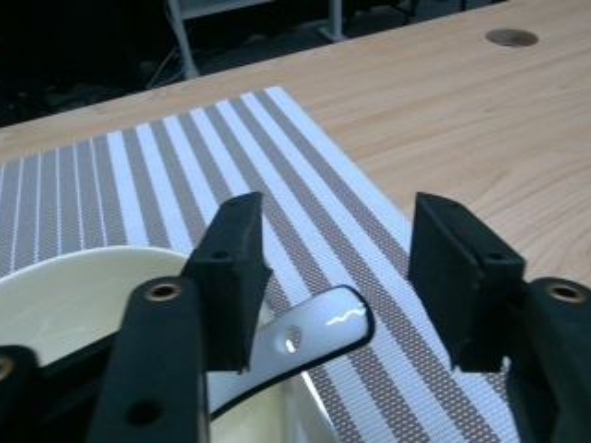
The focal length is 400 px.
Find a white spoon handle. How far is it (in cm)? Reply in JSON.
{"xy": [322, 325], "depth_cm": 9.9}
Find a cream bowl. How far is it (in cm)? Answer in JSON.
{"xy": [36, 305], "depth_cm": 13.7}
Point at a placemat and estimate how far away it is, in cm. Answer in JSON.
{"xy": [54, 202], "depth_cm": 27.0}
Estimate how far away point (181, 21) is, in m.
1.73
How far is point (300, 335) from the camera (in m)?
0.10
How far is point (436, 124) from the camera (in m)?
0.30
